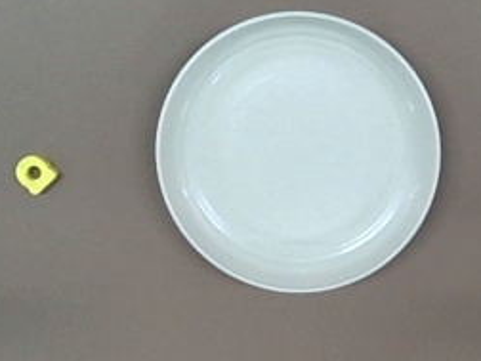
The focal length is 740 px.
What's the beige plate's width?
Options: 19.9 cm | 38.9 cm
19.9 cm
What's the distance from my viewpoint to the beige plate?
Options: 80.2 cm | 53.6 cm | 35.8 cm
53.6 cm
